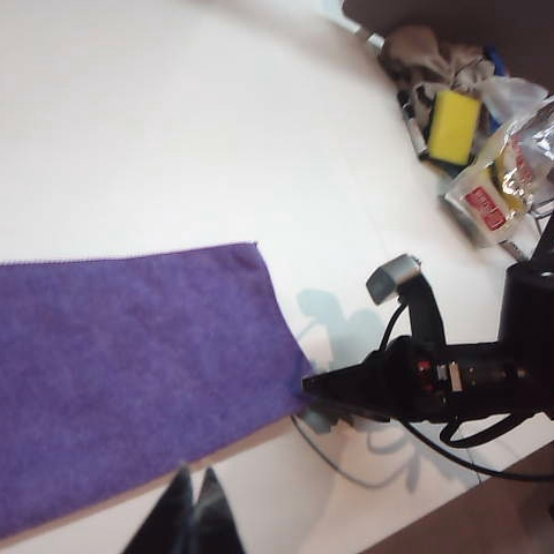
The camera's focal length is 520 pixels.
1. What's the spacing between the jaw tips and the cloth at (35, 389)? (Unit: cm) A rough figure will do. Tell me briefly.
Estimated at 22 centimetres.
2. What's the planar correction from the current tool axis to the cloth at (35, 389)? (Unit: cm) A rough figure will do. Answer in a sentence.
It's 11 centimetres to the left and 11 centimetres down in the gripper's frame.
